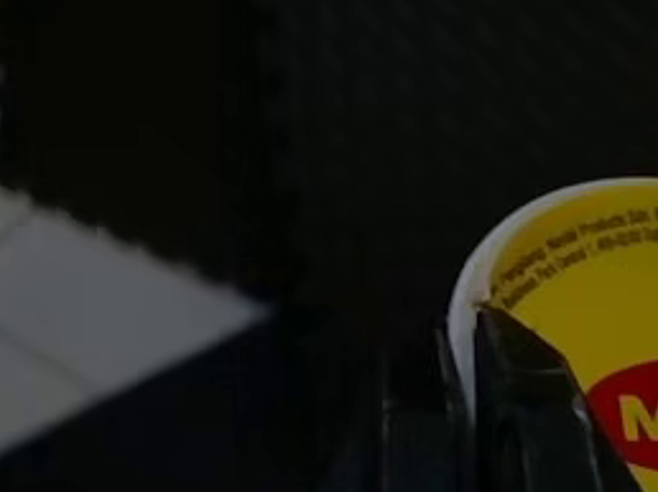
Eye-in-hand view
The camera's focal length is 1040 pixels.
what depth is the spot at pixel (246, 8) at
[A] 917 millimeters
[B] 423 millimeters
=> A
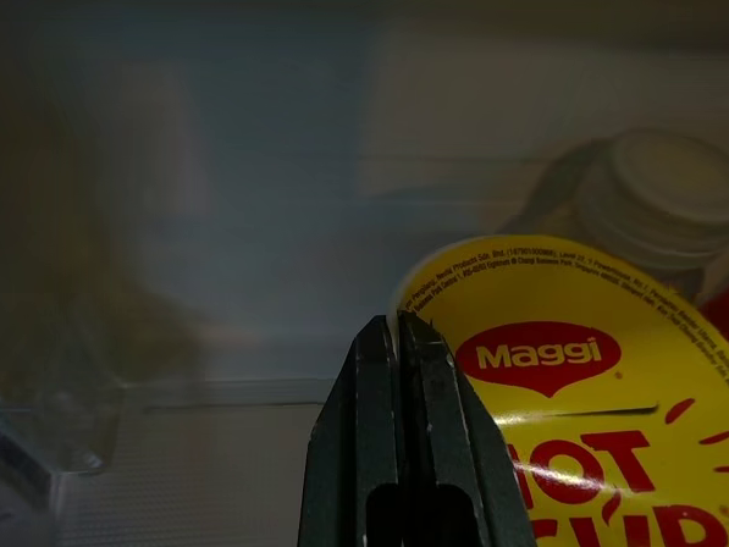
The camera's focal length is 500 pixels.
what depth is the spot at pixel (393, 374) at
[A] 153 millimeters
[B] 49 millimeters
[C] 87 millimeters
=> C
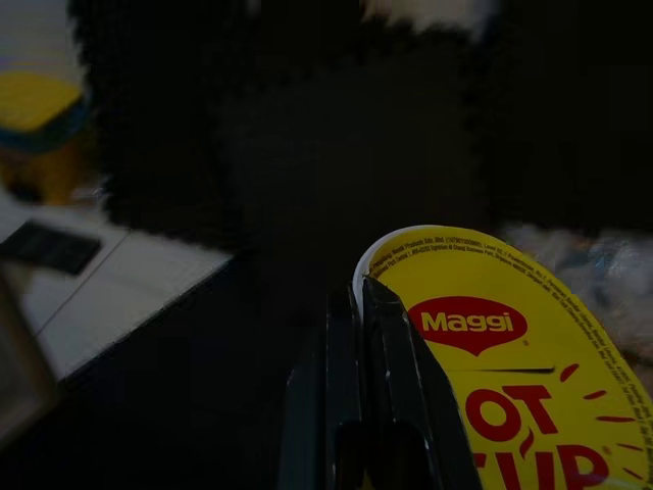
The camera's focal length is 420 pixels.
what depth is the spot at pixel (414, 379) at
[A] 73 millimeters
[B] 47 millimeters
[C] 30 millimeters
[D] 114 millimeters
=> A
